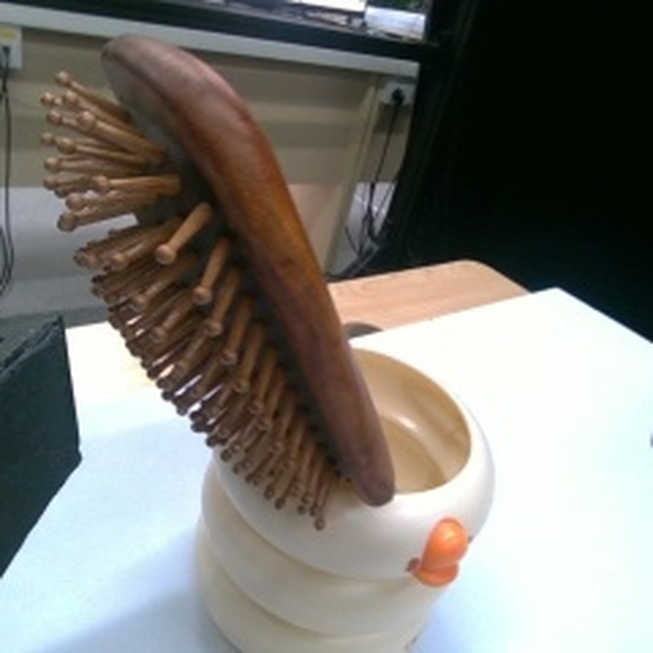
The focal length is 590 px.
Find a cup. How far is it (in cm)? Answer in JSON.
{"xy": [344, 542], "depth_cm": 18.0}
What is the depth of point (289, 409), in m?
0.130
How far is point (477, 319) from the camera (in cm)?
50.9
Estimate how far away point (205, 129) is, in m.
0.092
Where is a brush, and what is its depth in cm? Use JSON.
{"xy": [251, 292], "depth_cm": 11.1}
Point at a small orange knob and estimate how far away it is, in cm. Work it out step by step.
Location: (436, 553)
Endpoints: (424, 584), (462, 524)
Apparent span = √((462 − 424)² + (584 − 524)²) = 71 px
True span ≈ 2.2 cm
Distance = focal length × true span / apparent span = 590 × 2.2 / 71 = 18.3 cm
